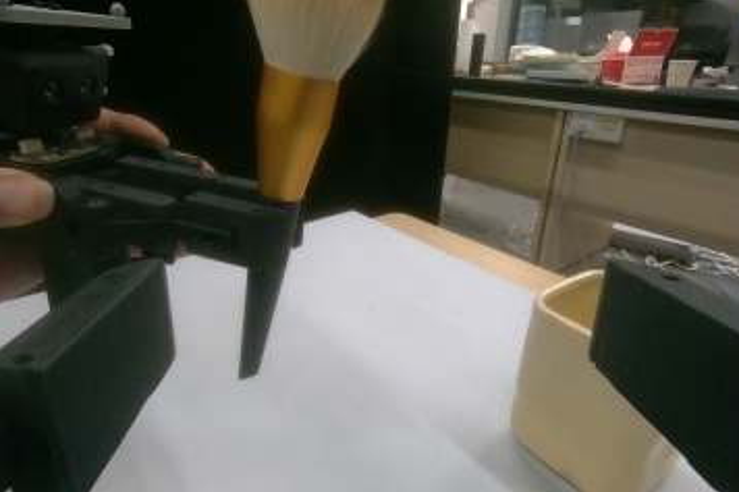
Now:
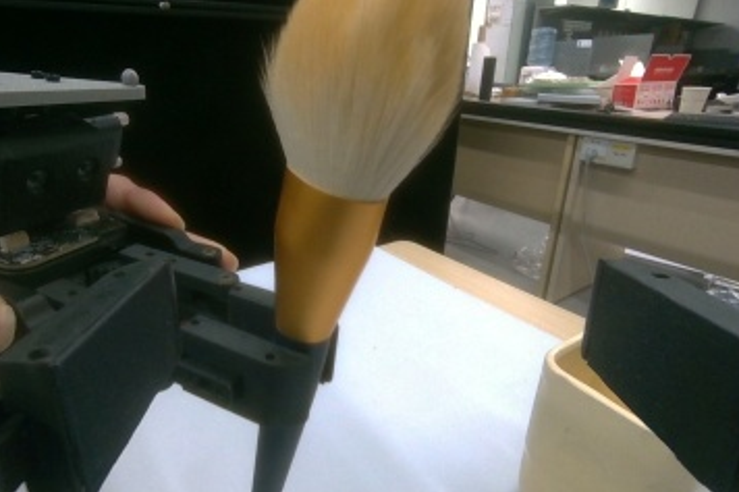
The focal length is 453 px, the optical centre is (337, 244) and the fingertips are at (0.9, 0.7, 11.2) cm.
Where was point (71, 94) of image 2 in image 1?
[75, 18]
